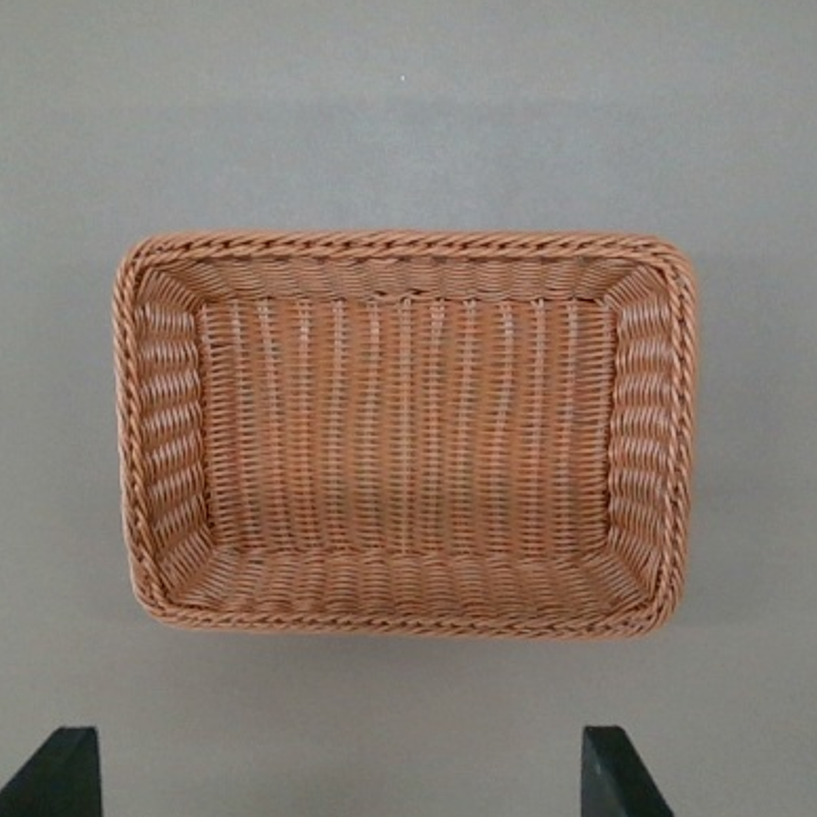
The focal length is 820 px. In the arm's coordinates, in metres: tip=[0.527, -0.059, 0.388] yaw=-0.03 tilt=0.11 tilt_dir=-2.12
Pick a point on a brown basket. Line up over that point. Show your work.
Brown basket: pixel (417, 432)
Going straight down, the gripper lands at: (411, 421)
Gap right in the picture ~ 0.004 m
Gap up in the picture ~ -0.008 m
Picture right, in the arm's axes = (cos(yaw), sin(yaw)) = (cos(-0.03), sin(-0.03)) = (1.000, -0.030)
Picture up, in the arm's axes = (-sin(yaw), cos(yaw)) = (0.030, 1.000)
Move = gap right * picture right + gap up * picture up = 0.004 * (1.000, -0.030) + (-0.008) * (0.030, 1.000) = (0.004, -0.008) m
New position = tip + move = (0.527, -0.059) + (0.004, -0.008) = (0.531, -0.067) m
Length of the move = sqrt(0.004**2 + (-0.008)**2) = 0.009 m
Lined up before moving (within 0.02 m)? 0.009 < 0.02, so yes
